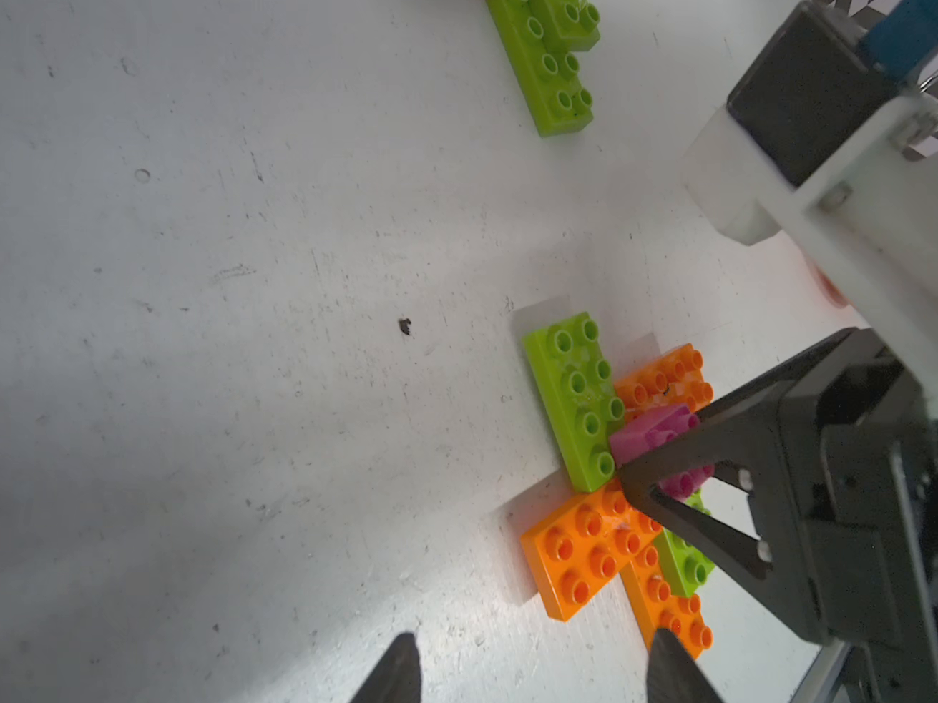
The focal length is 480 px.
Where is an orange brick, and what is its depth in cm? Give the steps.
Position in the image: (586, 541)
Edges: (557, 509), (611, 579)
Apparent size = √((611 − 557)² + (579 − 509)²) = 88 px
Actual size ≈ 3.4 cm
Distance = focal length × actual size ÷ apparent size = 480 × 3.4 ÷ 88 = 18.5 cm
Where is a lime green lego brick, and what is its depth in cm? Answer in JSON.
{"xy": [572, 371], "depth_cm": 19.3}
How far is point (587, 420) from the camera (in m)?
0.195
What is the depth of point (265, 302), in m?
0.147
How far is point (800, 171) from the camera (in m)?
0.113
